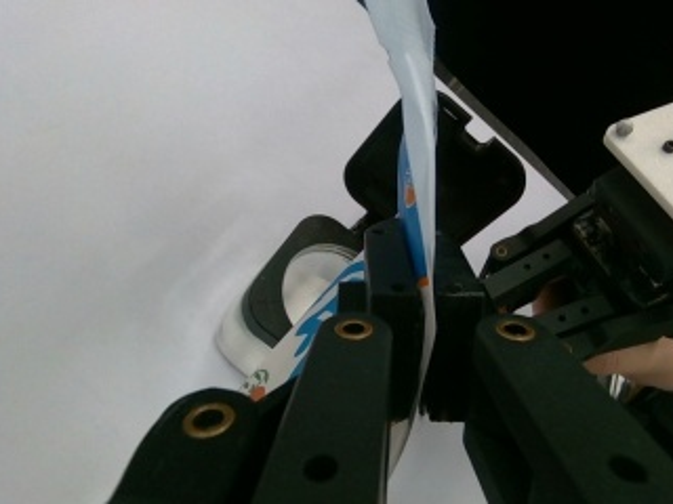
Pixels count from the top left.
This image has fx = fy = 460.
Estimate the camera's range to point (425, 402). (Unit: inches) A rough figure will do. 3 in.
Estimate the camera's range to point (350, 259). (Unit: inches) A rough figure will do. 10 in.
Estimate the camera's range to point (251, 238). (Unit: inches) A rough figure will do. 12 in.
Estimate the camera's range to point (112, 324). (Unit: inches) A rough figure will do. 10 in.
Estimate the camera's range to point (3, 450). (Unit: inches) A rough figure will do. 9 in.
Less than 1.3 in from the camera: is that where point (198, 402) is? No.
